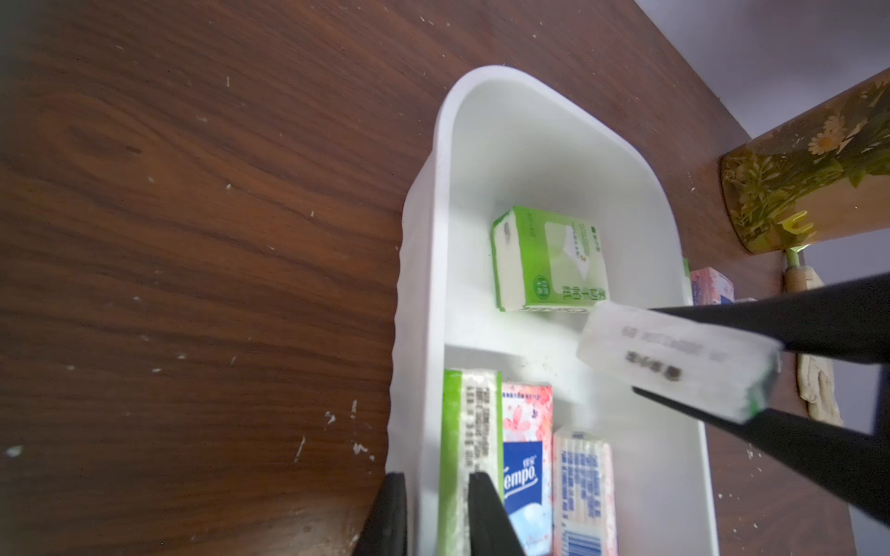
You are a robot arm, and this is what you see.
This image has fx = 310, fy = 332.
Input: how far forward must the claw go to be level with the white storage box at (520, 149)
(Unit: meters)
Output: 0.128
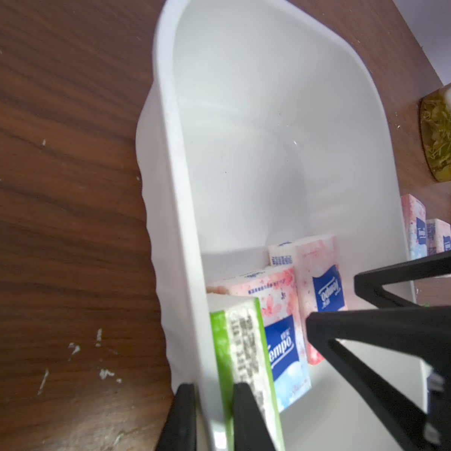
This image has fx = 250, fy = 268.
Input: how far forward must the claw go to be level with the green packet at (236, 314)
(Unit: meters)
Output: 0.016
